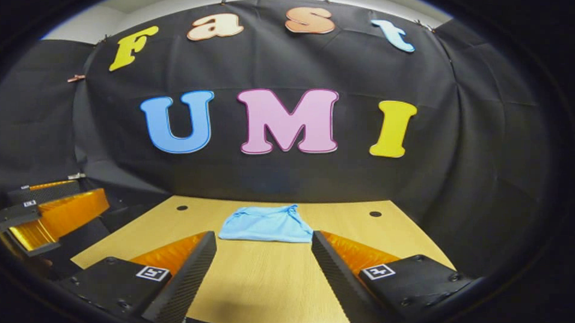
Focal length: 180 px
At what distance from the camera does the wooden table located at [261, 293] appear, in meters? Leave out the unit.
0.330
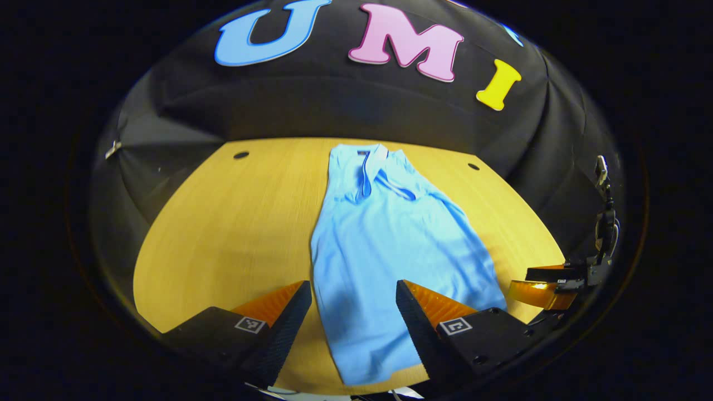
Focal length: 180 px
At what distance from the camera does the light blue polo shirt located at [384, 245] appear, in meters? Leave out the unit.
0.273
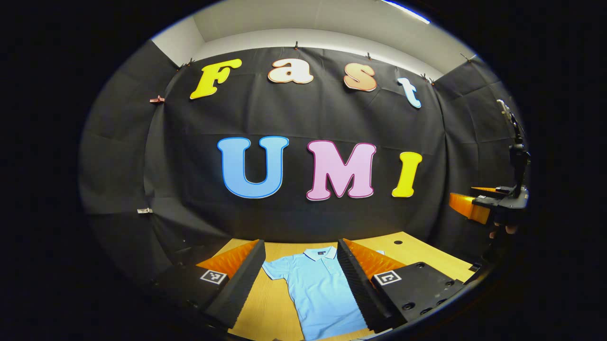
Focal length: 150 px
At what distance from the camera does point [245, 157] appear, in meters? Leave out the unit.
0.652
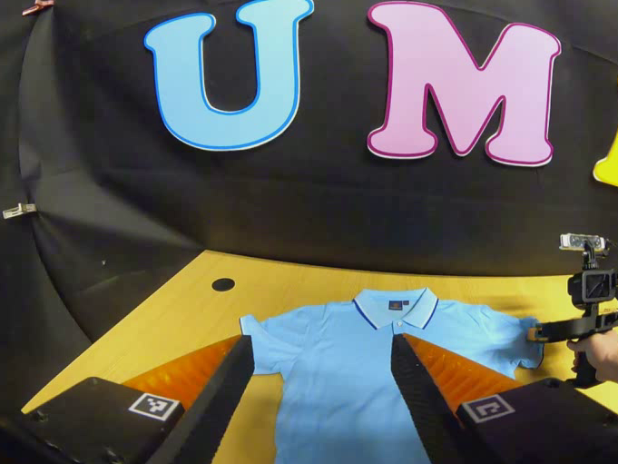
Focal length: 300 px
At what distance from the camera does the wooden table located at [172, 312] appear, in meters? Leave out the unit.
0.533
